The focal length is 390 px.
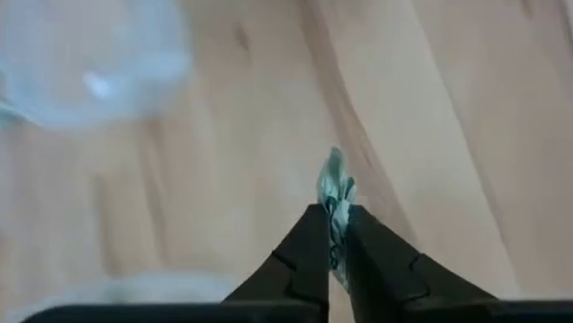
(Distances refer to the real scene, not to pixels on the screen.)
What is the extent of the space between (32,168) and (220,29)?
171mm

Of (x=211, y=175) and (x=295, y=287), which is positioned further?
(x=211, y=175)

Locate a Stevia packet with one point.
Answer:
(335,182)

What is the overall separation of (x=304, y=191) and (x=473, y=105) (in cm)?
9.0

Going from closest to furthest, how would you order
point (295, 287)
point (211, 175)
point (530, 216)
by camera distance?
point (295, 287) < point (530, 216) < point (211, 175)

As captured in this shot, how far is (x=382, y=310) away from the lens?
0.068 metres

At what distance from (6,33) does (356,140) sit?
0.962ft

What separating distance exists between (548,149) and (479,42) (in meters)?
0.056

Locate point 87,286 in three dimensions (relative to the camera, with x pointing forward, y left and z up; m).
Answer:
(0.249, 0.125, -0.079)

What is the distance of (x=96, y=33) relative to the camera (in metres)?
0.269

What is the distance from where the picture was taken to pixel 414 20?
0.185 metres

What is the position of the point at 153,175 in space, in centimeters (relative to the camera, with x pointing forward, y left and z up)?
(23.8, 8.0, -0.8)

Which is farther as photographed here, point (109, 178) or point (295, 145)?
point (109, 178)

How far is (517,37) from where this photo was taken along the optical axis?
6.52 inches

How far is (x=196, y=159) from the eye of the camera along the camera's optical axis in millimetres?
227

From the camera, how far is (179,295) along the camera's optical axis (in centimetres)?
22.1

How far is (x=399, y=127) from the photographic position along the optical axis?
0.597 feet

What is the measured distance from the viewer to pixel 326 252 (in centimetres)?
7.7
